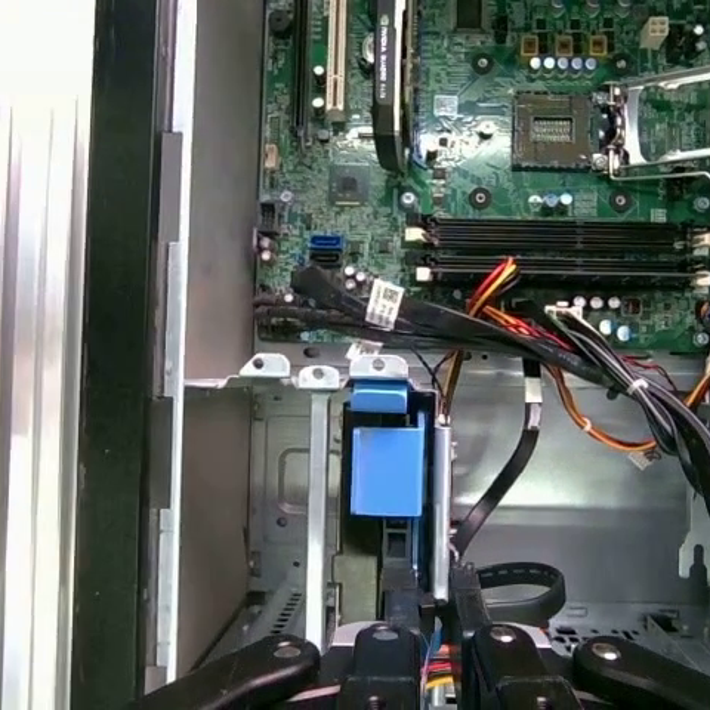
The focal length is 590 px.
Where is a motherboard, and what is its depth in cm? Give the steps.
Position in the image: (443, 132)
Endpoints: (262, 176), (701, 176)
Apparent size = 701 - 262 = 439 px
True size ~ 23.2 cm
Depth = focal length * true size / apparent size = 590 * 23.2 / 439 = 31.2 cm
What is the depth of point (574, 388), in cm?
32.5
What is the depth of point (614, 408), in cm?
32.5
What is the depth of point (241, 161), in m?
0.288
